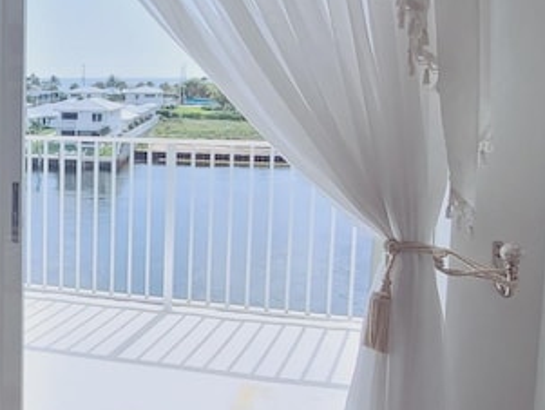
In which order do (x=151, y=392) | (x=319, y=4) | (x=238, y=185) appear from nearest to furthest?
(x=319, y=4)
(x=151, y=392)
(x=238, y=185)

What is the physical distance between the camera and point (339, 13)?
4.40 feet

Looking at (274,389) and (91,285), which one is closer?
(274,389)

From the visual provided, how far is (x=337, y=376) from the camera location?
2.85 metres

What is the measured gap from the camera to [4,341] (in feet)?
5.77

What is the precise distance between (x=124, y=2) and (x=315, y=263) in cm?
179

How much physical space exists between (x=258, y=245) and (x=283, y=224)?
0.20 meters

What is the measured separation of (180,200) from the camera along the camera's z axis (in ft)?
10.9

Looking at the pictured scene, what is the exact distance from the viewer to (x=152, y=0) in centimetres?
140

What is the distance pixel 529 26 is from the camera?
1431 mm

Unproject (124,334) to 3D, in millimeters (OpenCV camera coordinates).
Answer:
(-834, 719, 3143)

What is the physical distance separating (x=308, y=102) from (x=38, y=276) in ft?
8.90

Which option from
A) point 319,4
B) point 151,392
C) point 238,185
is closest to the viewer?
point 319,4

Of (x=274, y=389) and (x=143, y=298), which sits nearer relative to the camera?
(x=274, y=389)

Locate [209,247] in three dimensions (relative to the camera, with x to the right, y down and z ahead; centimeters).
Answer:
(-39, 25, 341)

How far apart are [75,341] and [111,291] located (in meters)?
0.50

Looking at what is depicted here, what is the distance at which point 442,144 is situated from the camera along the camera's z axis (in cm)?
138

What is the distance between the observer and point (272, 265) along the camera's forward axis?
335 centimetres

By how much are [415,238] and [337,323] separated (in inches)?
76.8

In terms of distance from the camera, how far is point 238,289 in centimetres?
341

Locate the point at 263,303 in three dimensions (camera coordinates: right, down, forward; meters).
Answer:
(-0.07, 0.56, 3.39)

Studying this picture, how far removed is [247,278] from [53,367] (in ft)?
3.89

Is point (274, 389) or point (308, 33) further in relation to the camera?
point (274, 389)
